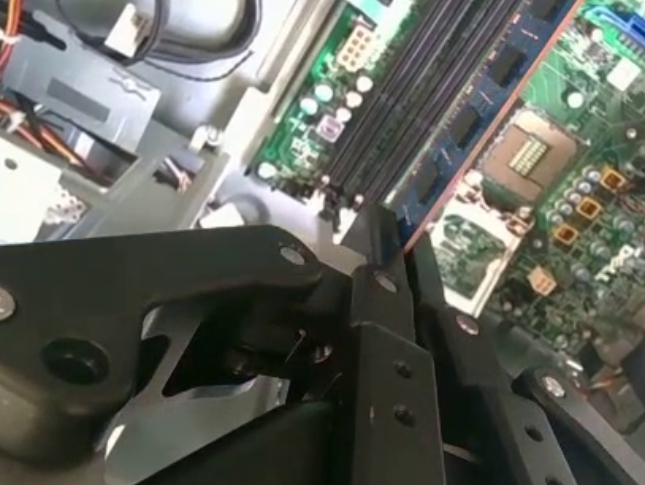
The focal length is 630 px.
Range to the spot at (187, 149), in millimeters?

311 millimeters.

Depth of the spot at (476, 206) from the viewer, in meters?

It's 0.329 meters away.

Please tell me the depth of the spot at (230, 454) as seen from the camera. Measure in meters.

0.073 meters from the camera.

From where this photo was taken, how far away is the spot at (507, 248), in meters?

I'd say 0.334 meters.

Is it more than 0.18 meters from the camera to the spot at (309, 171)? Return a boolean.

true

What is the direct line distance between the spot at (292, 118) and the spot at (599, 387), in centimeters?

About 22.5 centimeters apart.

